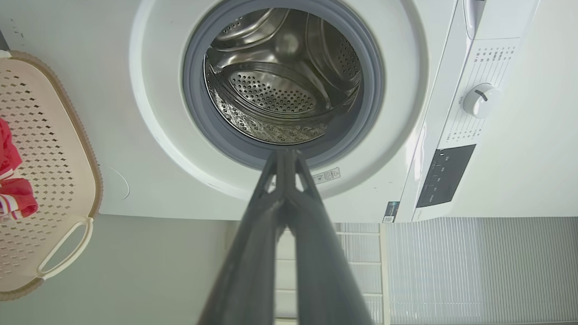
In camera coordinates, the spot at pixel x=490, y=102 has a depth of 44.1 cm.
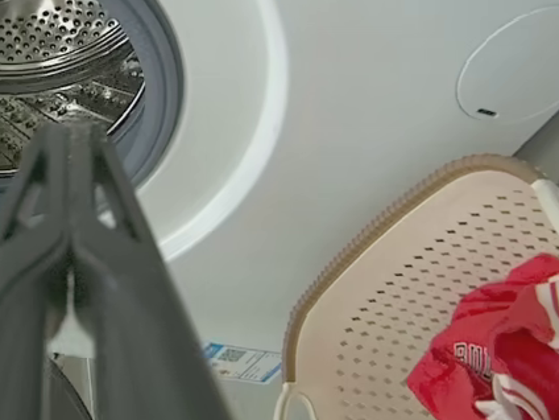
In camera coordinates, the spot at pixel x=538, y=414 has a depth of 51.5 cm.
